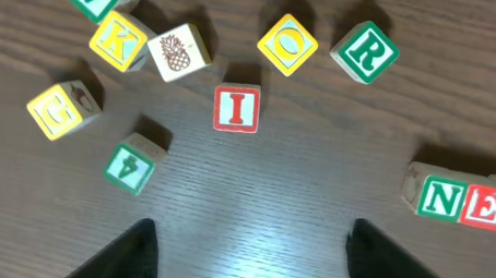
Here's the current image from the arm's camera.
- If you rotated the image a full 360 degrees, which side of the yellow block at (x=119, y=40) would the yellow-faced cube at (x=286, y=44) be on, left or right?
(A) right (B) left
- (A)
- Which side of the yellow block at (x=119, y=40) would I tap, right or left as seen in the image, to move it farther from the yellow-faced cube at (x=286, y=44)?
(A) right (B) left
- (A)
